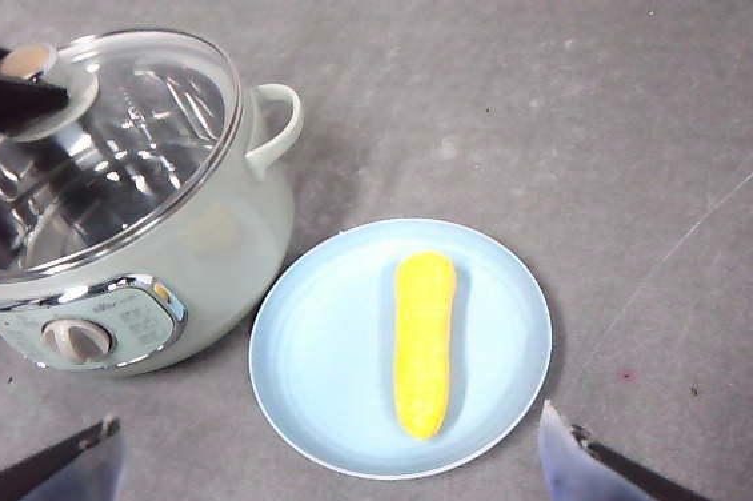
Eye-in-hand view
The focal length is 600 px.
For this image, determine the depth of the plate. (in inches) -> 16.7
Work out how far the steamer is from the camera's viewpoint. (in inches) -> 14.6
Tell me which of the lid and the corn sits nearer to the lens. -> corn
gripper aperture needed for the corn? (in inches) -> 1.4
